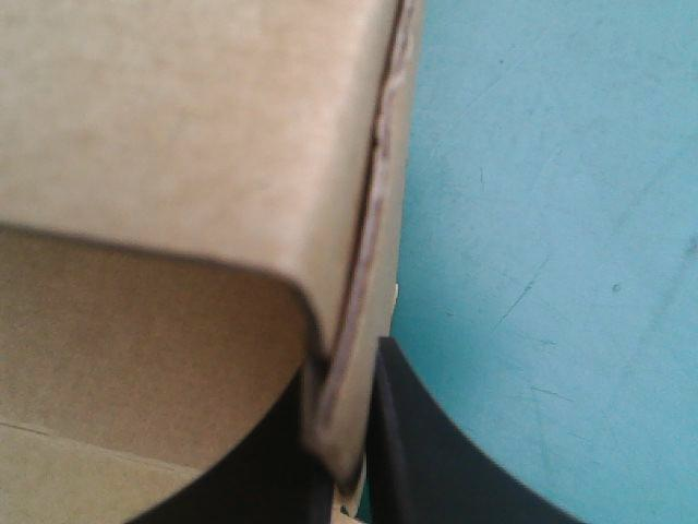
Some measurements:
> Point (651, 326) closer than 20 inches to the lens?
yes
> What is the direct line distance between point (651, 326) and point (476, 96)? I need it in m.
Around 0.127 metres, point to point.
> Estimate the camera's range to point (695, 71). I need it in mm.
That's 241 millimetres.
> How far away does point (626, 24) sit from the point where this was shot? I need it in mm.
Looks like 246 millimetres.
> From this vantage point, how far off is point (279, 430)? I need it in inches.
It's roughly 3.2 inches from the lens.
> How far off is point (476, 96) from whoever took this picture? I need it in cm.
25.2 centimetres, roughly.
